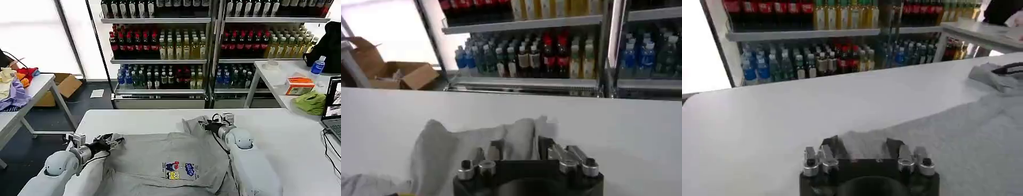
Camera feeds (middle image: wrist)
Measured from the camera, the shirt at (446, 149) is 23.4 cm away.
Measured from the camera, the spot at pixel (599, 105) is 26.6 cm away.
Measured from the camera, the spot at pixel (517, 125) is 24.5 cm away.
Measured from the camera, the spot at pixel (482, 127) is 27.1 cm away.
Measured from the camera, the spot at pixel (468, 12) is 108.1 cm away.
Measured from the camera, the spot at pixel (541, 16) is 95.8 cm away.
